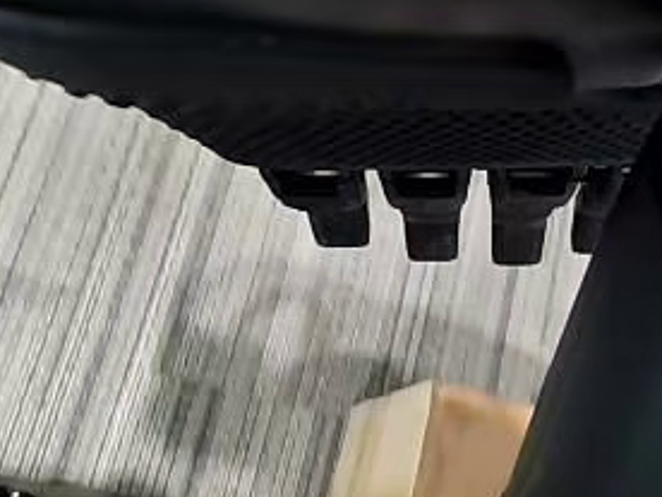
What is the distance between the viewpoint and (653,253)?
2.28 inches

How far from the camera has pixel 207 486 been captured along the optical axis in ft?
1.90

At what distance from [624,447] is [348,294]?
22.96 inches

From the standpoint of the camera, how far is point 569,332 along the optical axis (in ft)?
0.23

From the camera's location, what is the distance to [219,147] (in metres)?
0.09

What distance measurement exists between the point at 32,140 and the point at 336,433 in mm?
324

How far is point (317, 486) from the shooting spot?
1.946 feet

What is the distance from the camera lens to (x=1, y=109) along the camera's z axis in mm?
631

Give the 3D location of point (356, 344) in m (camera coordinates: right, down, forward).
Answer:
(0.022, 0.084, 0.632)

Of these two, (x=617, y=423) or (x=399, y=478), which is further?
(x=399, y=478)

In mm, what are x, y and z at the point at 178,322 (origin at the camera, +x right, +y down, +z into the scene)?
(-115, 61, 608)

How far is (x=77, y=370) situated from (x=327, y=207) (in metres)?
0.48

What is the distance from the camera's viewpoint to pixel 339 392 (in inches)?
24.30

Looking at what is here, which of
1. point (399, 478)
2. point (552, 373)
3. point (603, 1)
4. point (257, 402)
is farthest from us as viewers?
point (257, 402)

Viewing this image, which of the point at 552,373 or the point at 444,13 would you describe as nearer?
the point at 444,13

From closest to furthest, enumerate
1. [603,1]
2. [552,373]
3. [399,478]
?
[603,1], [552,373], [399,478]

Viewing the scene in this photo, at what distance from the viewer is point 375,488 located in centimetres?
50.0

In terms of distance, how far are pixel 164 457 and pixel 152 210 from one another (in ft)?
0.64

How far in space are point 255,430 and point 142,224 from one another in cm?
18.5

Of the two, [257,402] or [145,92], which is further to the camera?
[257,402]

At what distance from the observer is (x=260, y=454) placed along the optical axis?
1.941 ft

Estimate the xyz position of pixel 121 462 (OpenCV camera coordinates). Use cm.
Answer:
(-15.1, 16.0, 57.4)

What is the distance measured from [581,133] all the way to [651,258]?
20mm
